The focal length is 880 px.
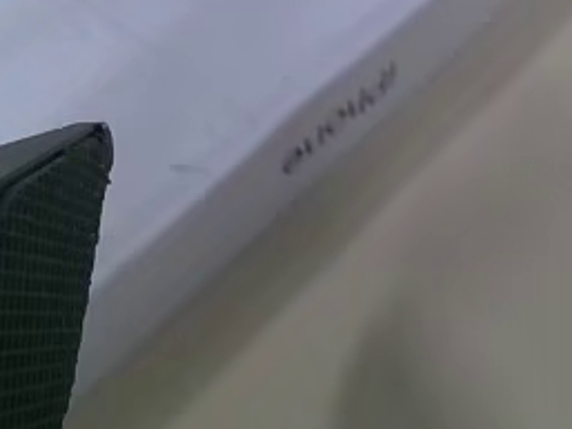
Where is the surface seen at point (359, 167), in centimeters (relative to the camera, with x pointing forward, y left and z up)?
(17.5, -1.5, 0.9)

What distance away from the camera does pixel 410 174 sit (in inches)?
6.82

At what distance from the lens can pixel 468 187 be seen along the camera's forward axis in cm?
17.1

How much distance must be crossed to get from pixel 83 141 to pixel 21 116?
102mm

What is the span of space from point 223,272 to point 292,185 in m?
0.02

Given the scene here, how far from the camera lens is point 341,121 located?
16.5cm

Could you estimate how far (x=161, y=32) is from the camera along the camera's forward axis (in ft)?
0.65

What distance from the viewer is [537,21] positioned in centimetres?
19.3

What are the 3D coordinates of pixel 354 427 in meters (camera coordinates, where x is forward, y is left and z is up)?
(0.150, -0.012, -0.035)

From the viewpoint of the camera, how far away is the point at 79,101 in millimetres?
189

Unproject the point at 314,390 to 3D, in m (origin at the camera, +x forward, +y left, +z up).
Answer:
(0.154, -0.005, -0.029)

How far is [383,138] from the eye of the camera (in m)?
0.18

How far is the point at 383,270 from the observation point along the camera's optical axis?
163 millimetres

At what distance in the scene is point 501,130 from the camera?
0.583 feet
